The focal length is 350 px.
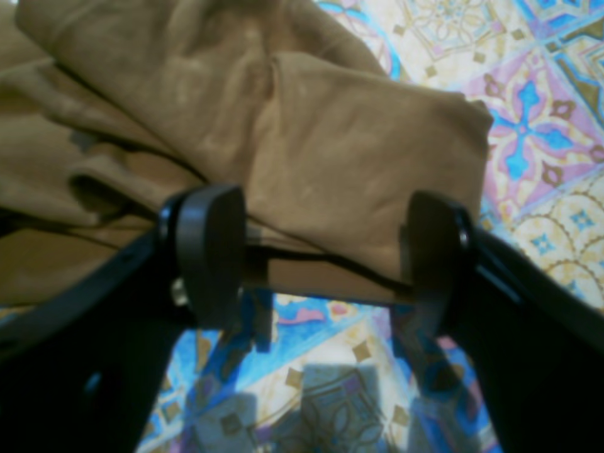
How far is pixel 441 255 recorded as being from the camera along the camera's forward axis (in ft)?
0.283

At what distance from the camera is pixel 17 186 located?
145 millimetres

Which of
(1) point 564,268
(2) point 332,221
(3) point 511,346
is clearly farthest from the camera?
(1) point 564,268

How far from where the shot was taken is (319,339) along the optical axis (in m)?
0.160

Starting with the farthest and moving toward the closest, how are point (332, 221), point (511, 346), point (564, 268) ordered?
point (564, 268), point (332, 221), point (511, 346)

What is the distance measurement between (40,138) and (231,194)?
106 millimetres

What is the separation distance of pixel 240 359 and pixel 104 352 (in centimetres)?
9.9

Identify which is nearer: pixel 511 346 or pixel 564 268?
pixel 511 346

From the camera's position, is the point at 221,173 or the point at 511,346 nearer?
the point at 511,346

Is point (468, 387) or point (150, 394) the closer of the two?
point (150, 394)

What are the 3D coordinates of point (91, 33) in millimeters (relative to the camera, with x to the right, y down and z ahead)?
(-74, -68, 124)

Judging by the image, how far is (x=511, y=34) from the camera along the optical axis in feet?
0.661

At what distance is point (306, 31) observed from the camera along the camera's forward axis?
0.150m

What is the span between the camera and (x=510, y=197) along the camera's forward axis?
0.179 metres

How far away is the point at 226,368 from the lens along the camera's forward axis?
155 mm

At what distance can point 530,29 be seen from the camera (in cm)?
20.3

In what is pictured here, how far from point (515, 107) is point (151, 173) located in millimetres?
194

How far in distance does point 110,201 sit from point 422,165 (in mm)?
119

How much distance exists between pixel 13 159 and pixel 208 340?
0.110 m

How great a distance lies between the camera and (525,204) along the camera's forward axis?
179 millimetres

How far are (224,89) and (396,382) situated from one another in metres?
0.150

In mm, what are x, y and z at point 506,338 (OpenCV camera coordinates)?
(43, 23, 70)

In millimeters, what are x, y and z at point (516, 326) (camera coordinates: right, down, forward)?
(43, 20, 67)
